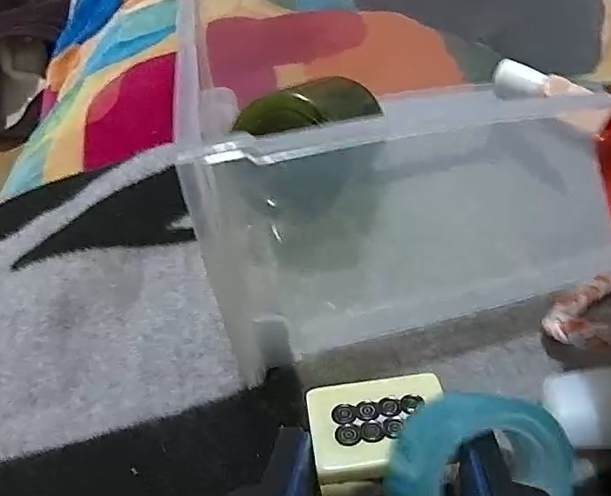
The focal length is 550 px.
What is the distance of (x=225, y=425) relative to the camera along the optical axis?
0.14m

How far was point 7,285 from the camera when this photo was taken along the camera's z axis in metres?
0.18

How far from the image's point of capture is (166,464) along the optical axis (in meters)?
0.13

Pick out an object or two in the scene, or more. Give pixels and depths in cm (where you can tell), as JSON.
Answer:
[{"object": "mahjong tile", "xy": [369, 427], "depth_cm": 11.5}, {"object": "clear plastic bin", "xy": [477, 231]}, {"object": "grey-and-black blanket", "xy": [52, 407], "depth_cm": 15.0}, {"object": "blue tape ring", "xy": [420, 476]}]

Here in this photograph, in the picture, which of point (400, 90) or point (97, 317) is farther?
point (400, 90)

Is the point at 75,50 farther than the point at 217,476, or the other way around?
the point at 75,50

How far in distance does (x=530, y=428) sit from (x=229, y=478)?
0.08 metres

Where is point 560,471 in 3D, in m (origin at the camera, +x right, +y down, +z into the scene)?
(0.055, 0.048, 0.101)

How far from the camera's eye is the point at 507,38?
0.26m

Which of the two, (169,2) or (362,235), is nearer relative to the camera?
(362,235)

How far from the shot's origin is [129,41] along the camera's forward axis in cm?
54.1

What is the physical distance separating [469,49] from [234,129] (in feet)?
0.49

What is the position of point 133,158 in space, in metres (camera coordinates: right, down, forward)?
(-0.083, -0.043, 0.248)

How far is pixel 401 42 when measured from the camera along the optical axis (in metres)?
0.26

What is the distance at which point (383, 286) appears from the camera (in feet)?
0.48

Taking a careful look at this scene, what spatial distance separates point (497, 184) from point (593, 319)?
0.200ft

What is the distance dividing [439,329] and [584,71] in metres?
0.22

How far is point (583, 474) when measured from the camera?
11.8 cm
